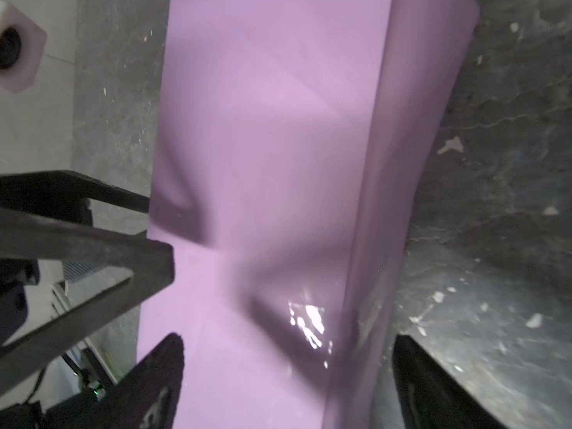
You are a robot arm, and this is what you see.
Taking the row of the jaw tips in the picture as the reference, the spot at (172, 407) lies below it.
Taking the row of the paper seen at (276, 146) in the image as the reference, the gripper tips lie below it.
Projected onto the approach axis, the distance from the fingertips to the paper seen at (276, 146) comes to 0.03 m.
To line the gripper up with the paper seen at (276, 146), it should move 0.00 m left and 0.06 m up.
